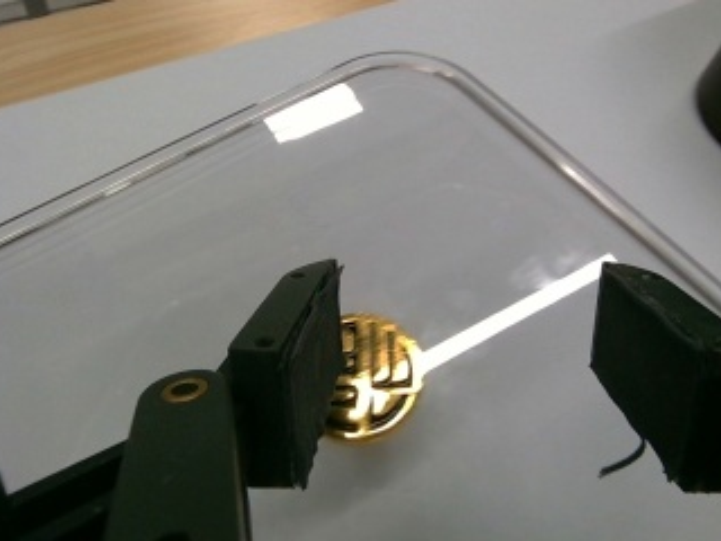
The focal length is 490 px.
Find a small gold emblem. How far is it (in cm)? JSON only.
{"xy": [384, 375], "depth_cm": 13.3}
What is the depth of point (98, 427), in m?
0.144
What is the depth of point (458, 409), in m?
0.155
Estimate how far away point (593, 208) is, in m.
0.198
